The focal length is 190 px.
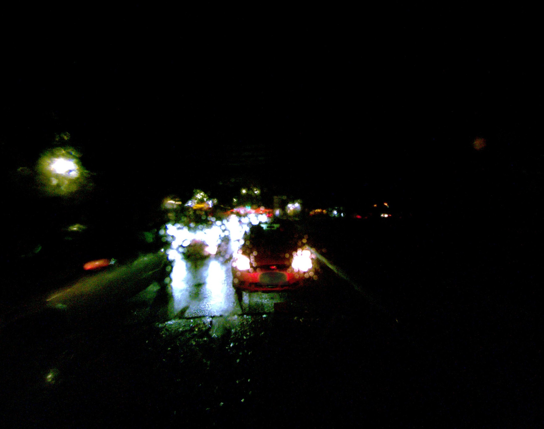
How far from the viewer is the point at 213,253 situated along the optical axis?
8.33 m

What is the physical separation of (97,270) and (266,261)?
2527 millimetres

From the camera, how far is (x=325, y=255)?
6778 millimetres

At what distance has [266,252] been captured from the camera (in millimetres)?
3950

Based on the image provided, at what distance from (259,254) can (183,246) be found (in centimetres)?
540

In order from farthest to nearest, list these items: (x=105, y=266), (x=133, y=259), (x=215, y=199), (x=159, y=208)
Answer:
(x=215, y=199) > (x=159, y=208) > (x=133, y=259) > (x=105, y=266)

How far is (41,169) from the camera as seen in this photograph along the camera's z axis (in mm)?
9889

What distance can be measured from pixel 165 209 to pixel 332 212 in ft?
173

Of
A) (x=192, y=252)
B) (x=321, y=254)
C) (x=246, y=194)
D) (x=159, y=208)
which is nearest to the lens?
(x=321, y=254)

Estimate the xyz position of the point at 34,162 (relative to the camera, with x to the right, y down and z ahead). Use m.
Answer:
(-12.01, -2.70, 9.61)

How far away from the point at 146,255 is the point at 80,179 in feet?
42.6

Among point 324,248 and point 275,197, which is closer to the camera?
point 324,248

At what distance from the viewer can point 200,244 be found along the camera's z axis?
8.09 metres

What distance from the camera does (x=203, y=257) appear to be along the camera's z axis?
8.02 meters

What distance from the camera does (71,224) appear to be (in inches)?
449

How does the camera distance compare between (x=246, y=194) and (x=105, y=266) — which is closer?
(x=105, y=266)

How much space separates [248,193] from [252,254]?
7718cm

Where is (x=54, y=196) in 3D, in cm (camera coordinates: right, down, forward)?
(-1201, -110, 1047)

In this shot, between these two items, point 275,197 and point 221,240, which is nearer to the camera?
point 221,240

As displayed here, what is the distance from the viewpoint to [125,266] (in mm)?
3155

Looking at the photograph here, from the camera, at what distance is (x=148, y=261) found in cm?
375

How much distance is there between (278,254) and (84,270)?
2.98 m

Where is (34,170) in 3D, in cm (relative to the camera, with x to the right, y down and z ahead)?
(-1202, -233, 964)
